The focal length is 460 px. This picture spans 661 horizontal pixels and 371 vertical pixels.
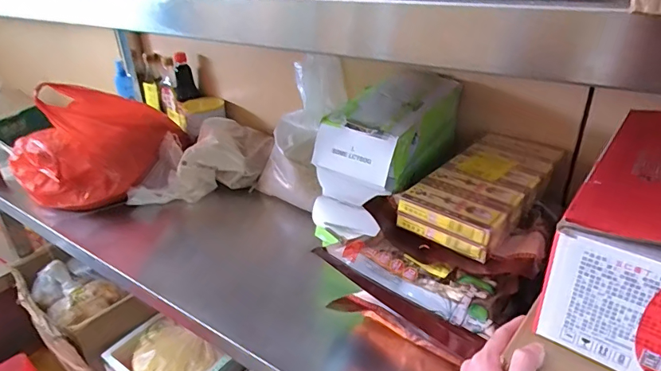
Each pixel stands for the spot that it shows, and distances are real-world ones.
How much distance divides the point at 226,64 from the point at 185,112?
0.158 m

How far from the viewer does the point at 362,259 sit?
22.85 inches

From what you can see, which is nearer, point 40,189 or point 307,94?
point 307,94

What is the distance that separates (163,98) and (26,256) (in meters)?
0.523

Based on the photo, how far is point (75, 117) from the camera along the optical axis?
89.9cm

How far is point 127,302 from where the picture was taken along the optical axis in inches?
39.83

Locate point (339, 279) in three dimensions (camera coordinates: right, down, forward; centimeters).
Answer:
(1.6, 16.7, 81.6)

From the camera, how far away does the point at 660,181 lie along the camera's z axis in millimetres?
396

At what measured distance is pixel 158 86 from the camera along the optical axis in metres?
1.221

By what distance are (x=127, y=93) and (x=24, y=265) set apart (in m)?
0.498

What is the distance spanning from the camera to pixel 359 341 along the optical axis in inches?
24.78

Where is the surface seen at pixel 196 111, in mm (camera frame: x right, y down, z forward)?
(-343, -188, 1166)

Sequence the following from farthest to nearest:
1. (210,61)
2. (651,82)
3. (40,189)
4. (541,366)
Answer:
(210,61) → (40,189) → (651,82) → (541,366)

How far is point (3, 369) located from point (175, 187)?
0.655 metres

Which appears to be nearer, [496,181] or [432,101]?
[496,181]

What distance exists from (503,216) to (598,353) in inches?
7.97

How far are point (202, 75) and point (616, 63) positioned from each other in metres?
0.887

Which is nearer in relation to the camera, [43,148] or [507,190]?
[507,190]

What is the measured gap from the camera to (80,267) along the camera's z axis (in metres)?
1.145

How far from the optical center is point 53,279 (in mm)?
1106

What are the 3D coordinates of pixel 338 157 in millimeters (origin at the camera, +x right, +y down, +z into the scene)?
(11, -40, 638)

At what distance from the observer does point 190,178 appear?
3.081 feet

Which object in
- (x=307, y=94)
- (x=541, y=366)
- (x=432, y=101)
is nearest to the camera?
(x=541, y=366)
